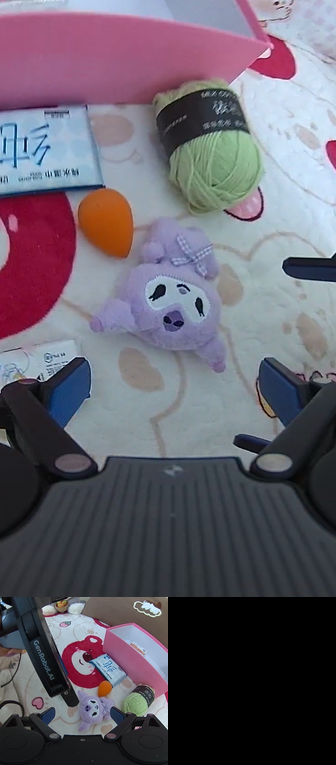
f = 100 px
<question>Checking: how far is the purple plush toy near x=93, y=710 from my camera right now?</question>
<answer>22.6 centimetres.</answer>
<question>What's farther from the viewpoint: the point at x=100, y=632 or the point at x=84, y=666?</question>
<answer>The point at x=100, y=632.</answer>
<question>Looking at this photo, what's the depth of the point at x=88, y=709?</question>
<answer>23.0 centimetres.</answer>
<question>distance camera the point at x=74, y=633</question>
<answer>44.3 centimetres.</answer>
